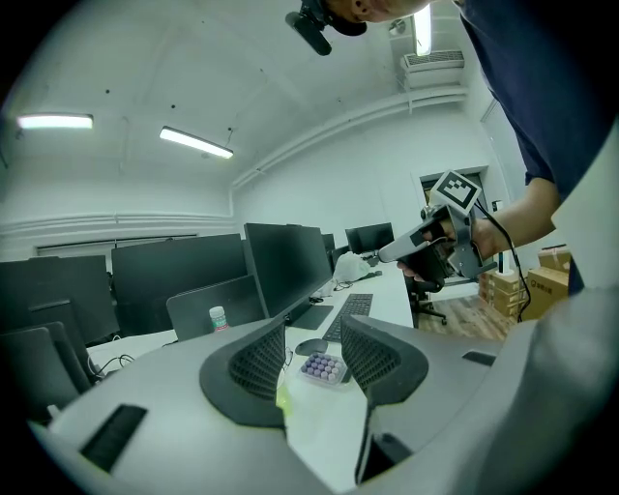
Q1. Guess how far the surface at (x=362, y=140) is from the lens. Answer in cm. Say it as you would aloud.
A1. Two hundred three centimetres.

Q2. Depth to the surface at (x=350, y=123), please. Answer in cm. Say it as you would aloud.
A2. One hundred eighty-five centimetres.

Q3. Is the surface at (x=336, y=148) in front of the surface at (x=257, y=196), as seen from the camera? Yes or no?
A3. Yes.

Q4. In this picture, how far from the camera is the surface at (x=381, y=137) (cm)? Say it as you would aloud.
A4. One hundred eighty-eight centimetres.

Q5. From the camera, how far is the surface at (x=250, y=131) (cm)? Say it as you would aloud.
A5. Two hundred twenty-one centimetres.

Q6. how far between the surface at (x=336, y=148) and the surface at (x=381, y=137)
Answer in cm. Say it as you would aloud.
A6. Seventy-eight centimetres.

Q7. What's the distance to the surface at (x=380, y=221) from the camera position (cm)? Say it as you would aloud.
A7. Two hundred five centimetres.

